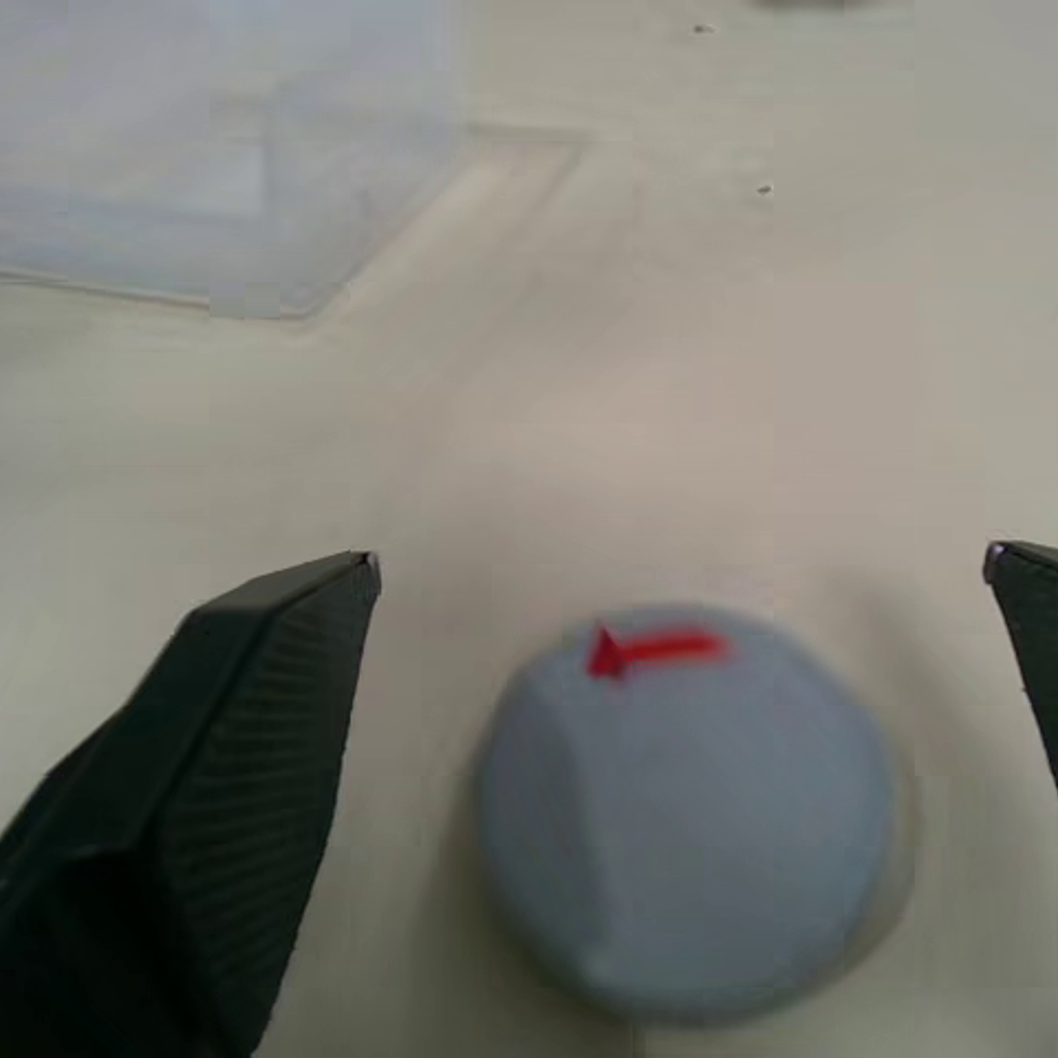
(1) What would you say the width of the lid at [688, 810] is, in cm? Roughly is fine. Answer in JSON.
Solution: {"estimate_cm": 5}
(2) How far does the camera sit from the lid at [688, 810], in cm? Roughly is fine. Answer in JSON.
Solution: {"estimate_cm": 10}
